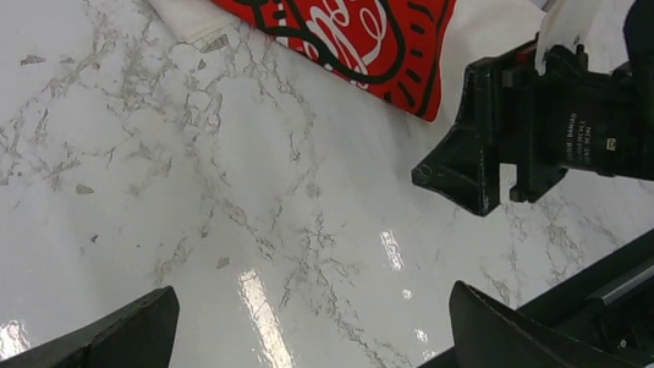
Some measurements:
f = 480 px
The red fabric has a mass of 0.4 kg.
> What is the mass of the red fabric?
0.4 kg
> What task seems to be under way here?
Handling or folding cloth
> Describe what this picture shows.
A wrist-camera view looks down on a glossy white marble-patterned surface, with red and white fabric at the top, a black robotic gripper on the right, and dark gripper fingers along the bottom edge.
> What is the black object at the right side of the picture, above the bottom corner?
It is a black robotic gripper with angular jaws.
> How far off is the point at (364, 15) from the hand's fingertips?
32.9 cm from the fingertips.
